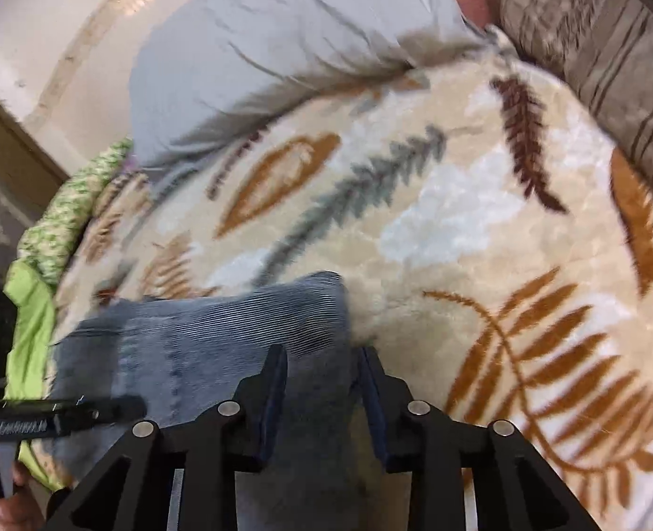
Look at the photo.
**the depth at the jeans located at <219, 332>?**
168 mm

**Work out whether the surface at <281, 60> or the blanket located at <478, 247> is the more distant one.**
the surface at <281, 60>

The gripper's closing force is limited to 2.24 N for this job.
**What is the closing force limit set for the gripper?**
2.24 N

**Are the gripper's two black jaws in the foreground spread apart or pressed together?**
The two jaws are spread apart.

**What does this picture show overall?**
A black two-jawed gripper is held over a piece of blue denim lying on a cream fabric with a leaf pattern, with pillows and green cloth around it.

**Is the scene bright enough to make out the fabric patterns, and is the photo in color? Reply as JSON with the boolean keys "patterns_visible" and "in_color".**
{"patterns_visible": true, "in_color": true}

**which is nearer, the surface at <186, 51> or the surface at <197, 319>**
the surface at <197, 319>

